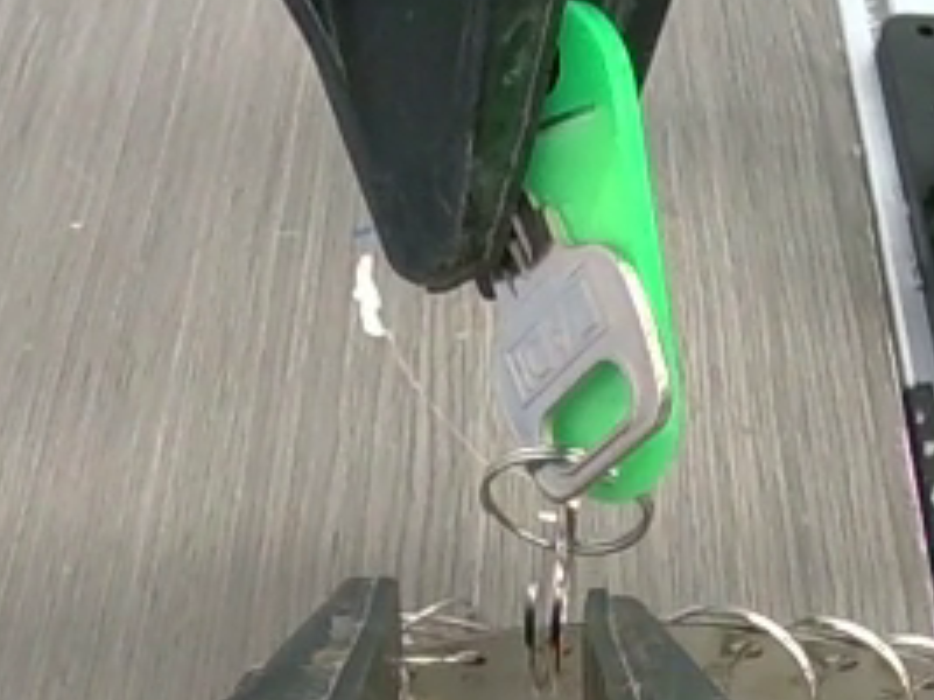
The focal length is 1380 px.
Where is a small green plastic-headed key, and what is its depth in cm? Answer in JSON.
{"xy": [585, 323], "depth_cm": 12.8}
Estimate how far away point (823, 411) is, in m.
0.378
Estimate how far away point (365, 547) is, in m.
0.347
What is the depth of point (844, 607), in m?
0.341
